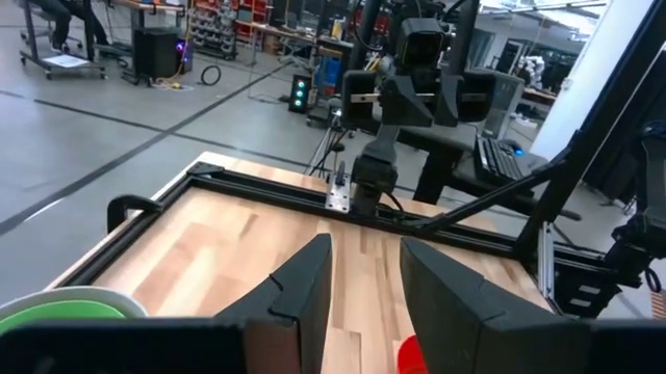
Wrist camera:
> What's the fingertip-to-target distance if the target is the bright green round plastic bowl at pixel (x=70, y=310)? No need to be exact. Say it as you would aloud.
Three hundred fifty-seven millimetres.
